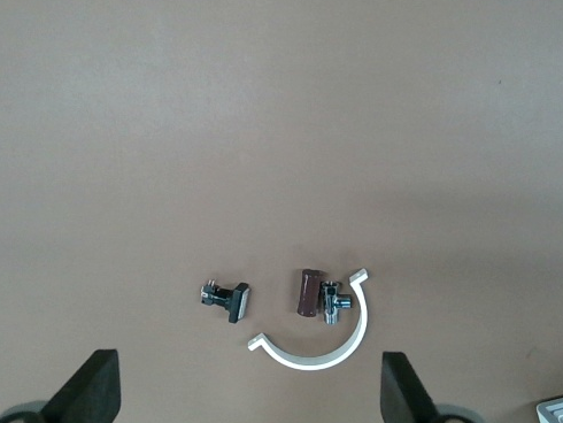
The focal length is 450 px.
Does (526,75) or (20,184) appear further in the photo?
(20,184)

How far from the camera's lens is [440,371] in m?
0.650

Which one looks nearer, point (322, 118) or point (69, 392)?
point (69, 392)

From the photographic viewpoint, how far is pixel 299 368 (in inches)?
25.08

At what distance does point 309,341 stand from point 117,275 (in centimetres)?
29.6

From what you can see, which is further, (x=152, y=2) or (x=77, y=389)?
(x=152, y=2)

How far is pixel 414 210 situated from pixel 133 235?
1.297 ft

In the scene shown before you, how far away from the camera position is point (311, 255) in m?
0.629

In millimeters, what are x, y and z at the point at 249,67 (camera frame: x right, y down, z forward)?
(-42, -191, 589)

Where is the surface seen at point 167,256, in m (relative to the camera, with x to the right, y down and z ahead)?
(-0.164, 0.065, 0.638)

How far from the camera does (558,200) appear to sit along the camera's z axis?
0.601m

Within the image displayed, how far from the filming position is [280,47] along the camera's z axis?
0.583 meters

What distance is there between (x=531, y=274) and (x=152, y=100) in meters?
0.576

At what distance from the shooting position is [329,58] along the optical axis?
582 millimetres

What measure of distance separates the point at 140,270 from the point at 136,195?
0.109 metres

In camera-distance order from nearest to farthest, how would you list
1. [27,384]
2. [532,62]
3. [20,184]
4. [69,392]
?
[69,392]
[532,62]
[20,184]
[27,384]

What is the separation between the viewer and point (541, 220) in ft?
1.991

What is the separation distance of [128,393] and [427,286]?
0.476m

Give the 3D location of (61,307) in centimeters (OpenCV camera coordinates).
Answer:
(-32.8, 14.3, 65.9)

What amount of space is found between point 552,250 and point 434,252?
0.526 ft

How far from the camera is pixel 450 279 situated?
62.6 centimetres

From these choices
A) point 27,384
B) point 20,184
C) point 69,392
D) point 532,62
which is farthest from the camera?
point 27,384

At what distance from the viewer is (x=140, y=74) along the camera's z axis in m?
0.596
